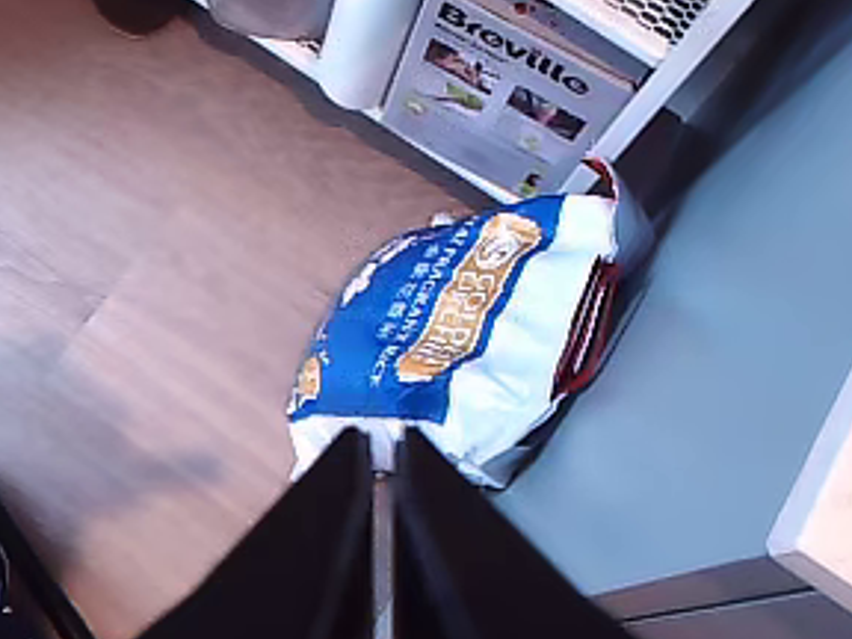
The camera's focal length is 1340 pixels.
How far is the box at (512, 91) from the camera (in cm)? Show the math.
Physical size ≈ 16.5 cm
Edge pixels: (411, 31), (594, 140)
Size in pixels = √((594 - 411)² + (140 - 31)²) = 213 px
Distance = focal length × physical size / size in pixels = 1340 × 16.5 / 213 = 103.8 cm
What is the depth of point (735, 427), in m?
0.490
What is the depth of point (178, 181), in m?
1.294
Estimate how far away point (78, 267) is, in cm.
125.3
